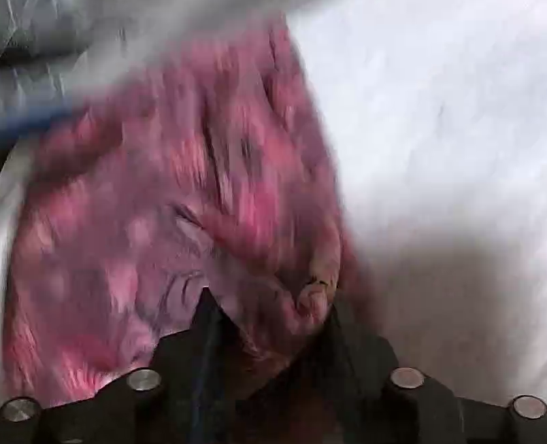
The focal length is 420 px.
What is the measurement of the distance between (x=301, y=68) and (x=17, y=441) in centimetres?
25.6

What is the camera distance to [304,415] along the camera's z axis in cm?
14.1

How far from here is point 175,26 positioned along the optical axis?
328 millimetres

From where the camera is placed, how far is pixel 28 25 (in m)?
0.328

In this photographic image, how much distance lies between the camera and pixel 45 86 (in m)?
0.362

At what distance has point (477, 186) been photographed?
0.491 feet

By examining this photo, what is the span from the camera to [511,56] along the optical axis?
16.7 cm

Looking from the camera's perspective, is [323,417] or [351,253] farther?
[351,253]

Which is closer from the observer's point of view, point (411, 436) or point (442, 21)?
point (411, 436)

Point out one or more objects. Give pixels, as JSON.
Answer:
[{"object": "garment", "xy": [176, 202]}]

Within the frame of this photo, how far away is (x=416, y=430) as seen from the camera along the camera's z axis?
6.6 centimetres

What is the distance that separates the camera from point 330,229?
0.170 meters

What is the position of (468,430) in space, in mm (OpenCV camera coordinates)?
(37, 41, 67)

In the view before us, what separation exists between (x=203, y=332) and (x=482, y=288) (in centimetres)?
9.4

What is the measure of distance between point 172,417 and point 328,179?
14.1 centimetres

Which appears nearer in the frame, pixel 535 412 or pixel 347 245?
pixel 535 412

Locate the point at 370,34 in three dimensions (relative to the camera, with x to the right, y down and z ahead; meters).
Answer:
(0.062, -0.118, 0.241)

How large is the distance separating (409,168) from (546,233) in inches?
2.69
